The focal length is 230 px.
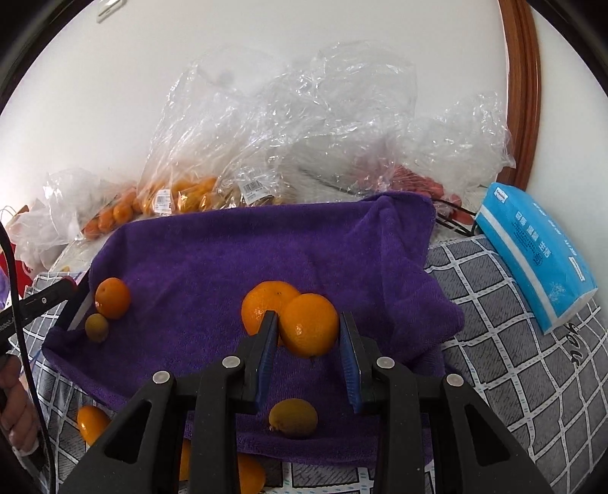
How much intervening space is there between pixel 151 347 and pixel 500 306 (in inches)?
11.33

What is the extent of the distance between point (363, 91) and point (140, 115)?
0.400 m

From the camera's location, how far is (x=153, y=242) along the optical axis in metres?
0.237

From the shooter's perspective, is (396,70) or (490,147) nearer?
(396,70)

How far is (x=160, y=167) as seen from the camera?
0.293 m

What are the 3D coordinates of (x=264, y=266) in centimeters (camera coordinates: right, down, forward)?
(-4.0, 0.7, 20.9)

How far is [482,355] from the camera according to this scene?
0.125m

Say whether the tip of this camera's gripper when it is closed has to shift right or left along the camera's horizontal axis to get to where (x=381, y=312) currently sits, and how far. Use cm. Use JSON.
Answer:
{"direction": "right", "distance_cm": 5.2}

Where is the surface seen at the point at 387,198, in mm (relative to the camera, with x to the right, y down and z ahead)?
(78, -60, 219)

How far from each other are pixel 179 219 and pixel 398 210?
23.7 centimetres

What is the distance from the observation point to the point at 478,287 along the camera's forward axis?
0.544 feet

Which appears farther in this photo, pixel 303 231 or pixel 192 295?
pixel 303 231

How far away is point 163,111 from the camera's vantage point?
238 mm

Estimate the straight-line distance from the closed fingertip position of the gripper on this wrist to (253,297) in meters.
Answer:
0.039

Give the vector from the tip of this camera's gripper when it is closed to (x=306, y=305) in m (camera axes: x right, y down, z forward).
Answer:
(-0.002, -0.014, -0.017)

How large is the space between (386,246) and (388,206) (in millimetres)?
54

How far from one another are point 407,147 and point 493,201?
153 millimetres

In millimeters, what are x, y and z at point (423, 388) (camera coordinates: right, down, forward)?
(40, 45, 66)

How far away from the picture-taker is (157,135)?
0.871 feet

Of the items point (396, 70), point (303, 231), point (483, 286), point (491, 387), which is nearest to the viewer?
point (491, 387)

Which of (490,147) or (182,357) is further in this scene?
(490,147)

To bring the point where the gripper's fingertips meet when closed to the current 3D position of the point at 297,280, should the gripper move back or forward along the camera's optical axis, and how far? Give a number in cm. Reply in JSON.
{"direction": "forward", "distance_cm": 6.1}

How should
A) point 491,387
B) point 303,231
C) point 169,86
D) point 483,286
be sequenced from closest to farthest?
point 491,387
point 483,286
point 303,231
point 169,86

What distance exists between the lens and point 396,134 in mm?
195

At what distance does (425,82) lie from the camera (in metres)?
0.269

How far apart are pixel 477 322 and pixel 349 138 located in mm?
207

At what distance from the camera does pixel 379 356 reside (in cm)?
8.1
